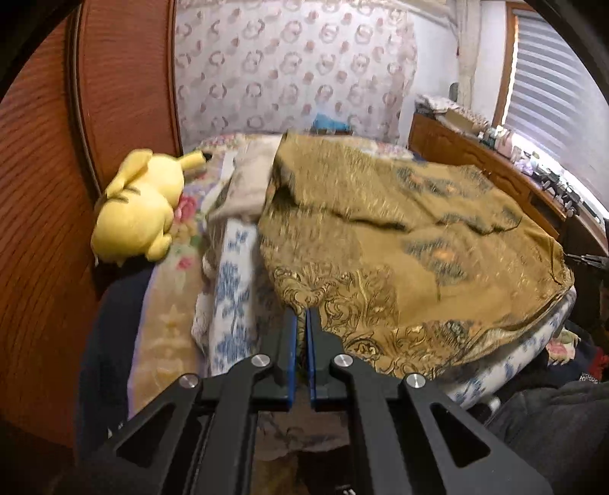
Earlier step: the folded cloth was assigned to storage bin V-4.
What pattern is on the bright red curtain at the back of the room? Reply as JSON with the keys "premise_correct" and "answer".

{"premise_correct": false, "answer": "The curtain at the back is not bright red; it is pale, with a repeated pattern of ring-like shapes and small squares."}

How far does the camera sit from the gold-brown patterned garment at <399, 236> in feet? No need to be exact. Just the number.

1

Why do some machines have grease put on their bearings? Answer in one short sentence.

Grease reduces friction and wear between the moving parts.

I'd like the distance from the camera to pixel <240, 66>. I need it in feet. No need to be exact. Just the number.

5

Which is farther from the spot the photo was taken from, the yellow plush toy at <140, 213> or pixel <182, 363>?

yellow plush toy at <140, 213>

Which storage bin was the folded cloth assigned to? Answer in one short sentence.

The folded cloth was assigned to bin V-4.

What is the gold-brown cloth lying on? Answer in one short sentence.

It is lying on top of a white fabric with a blue floral print.

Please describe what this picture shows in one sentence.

A black two-fingered gripper faces a patterned gold-brown cloth spread over layers of floral fabric, with a yellow plush toy on the left and a cluttered wooden cabinet by a window on the right.

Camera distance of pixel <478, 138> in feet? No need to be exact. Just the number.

4

